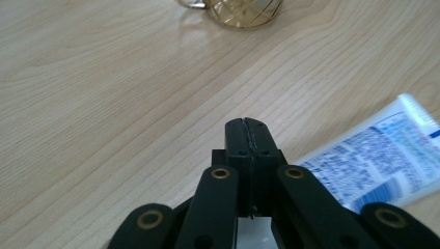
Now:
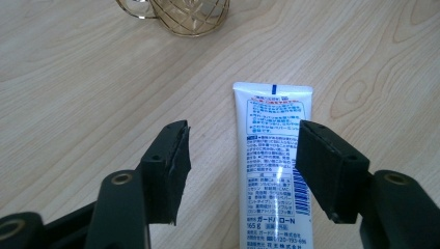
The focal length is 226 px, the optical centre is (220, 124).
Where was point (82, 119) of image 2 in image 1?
[123, 109]
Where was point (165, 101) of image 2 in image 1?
[216, 94]
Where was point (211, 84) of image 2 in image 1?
[266, 79]
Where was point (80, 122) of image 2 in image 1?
[121, 112]
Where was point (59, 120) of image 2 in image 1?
[98, 109]
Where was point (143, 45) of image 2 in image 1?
[191, 36]
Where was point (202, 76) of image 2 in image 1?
[256, 70]
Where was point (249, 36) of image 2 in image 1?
[304, 33]
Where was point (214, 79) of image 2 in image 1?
[269, 74]
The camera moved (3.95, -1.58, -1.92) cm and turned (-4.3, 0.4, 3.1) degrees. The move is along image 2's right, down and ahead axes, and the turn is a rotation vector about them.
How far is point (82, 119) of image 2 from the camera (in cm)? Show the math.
In image 1: (123, 109)
Lens distortion: small
Without the rotation = (123, 109) rotated by (4.3, -0.4, -3.1) degrees = (119, 97)
Parallax in x = 119 - 82 = 37 px
Pixels from centre = 119 - 220 = -101 px
Depth = (focal length * move right - pixels from centre * move ahead) / parallax = (226 * 3.95 - (-101) * (-1.92)) / 37 = (892.7 - 193.92) / 37 = 698.78 / 37 = 18.9 cm
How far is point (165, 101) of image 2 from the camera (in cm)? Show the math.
In image 1: (216, 94)
Lens distortion: small
Without the rotation = (216, 94) rotated by (4.3, -0.4, -3.1) degrees = (212, 77)
Parallax in x = 212 - 165 = 47 px
Pixels from centre = 212 - 220 = -8 px
Depth = (focal length * move right - pixels from centre * move ahead) / parallax = (226 * 3.95 - (-8) * (-1.92)) / 47 = (892.7 - 15.36) / 47 = 877.34 / 47 = 18.7 cm
